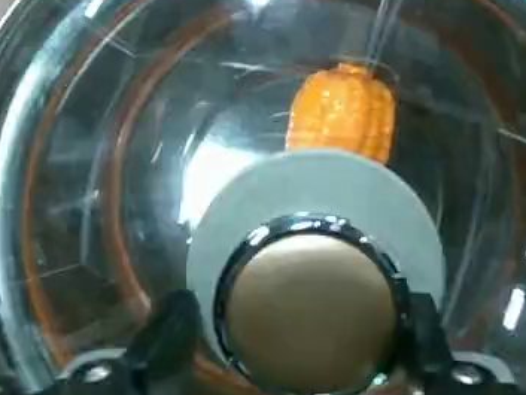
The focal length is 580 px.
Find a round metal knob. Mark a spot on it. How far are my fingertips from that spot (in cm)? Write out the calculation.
Where the fingertips would meet: pixel (301, 318), depth: about 15.6 cm
Round metal knob: pixel (310, 304), depth: about 13.3 cm
Ahead = object depth - fingertip depth = 13.3 - 15.6 = -2.3 cm
Right of the fingertips: about 0.3 cm
Down from the fingertips: about -1.0 cm
Straight-line distance = sqrt(ahead^2 + right^2 + down^2) = sqrt((-2.3)^2 + 0.3^2 + (-1.0)^2) = 2.5 cm
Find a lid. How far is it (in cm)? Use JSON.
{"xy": [304, 81], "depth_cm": 20.3}
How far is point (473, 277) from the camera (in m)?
0.205
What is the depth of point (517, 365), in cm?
19.6
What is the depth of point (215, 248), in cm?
14.3
